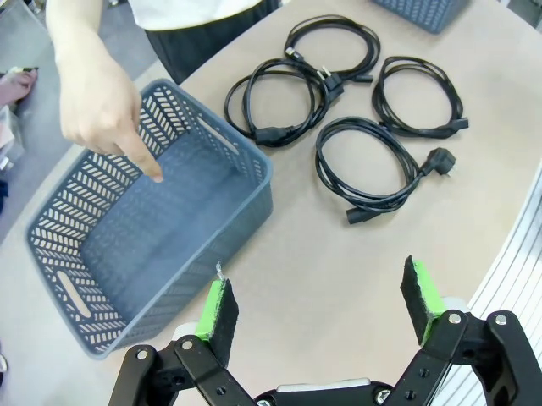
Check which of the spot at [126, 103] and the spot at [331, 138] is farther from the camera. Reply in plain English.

The spot at [331, 138] is more distant.

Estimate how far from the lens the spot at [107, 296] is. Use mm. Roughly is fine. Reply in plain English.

It's 418 mm away.

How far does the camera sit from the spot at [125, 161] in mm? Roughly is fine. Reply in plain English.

Looks like 425 mm.

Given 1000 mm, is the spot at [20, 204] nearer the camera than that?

No.

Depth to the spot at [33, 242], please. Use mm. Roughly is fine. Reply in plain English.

I'd estimate 341 mm.

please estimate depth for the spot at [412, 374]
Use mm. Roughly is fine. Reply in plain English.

It's 66 mm away.

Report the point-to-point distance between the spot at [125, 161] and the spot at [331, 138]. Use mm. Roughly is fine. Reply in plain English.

Roughly 315 mm in a straight line.

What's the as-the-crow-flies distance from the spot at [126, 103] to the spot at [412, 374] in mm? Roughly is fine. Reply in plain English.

About 292 mm, straight-line.

